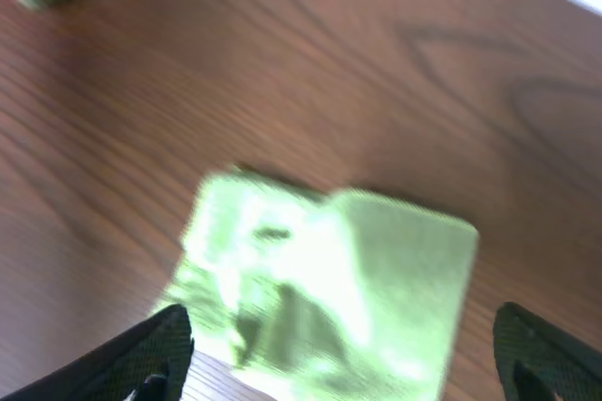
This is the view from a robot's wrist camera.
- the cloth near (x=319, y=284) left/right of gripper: Left.
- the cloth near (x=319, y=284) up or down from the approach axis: Down.
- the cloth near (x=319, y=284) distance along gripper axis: 0.099 meters.
